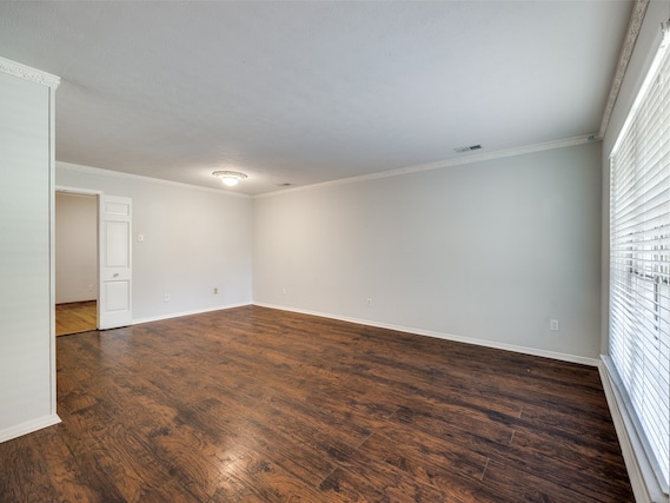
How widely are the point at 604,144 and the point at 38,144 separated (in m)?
4.80

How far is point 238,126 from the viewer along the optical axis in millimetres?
3048

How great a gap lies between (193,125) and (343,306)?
11.7 feet

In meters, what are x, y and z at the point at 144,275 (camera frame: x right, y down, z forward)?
(-3.24, 0.40, 5.31)

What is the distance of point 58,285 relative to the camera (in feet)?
23.6

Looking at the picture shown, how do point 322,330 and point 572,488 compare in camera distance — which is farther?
point 322,330

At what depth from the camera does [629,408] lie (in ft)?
6.15

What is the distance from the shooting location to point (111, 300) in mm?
4925

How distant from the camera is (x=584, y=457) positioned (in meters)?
1.82

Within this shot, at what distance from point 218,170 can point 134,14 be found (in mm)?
3159

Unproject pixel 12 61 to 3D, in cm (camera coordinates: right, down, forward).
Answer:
(-213, -125, 207)

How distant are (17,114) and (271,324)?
3867mm

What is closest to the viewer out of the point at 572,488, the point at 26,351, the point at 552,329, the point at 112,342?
the point at 572,488

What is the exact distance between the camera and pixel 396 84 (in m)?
2.26

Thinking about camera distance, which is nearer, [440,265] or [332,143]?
[332,143]

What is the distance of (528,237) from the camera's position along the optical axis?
3614mm

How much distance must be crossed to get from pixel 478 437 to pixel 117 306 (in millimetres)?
5338

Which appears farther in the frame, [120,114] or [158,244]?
[158,244]

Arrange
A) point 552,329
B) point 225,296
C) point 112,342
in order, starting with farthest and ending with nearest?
point 225,296 > point 112,342 > point 552,329

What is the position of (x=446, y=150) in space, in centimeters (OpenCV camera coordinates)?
(138, -124, 375)

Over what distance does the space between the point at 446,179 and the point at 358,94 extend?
7.46 ft

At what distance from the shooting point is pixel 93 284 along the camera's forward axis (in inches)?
302

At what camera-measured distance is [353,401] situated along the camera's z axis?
2549 mm
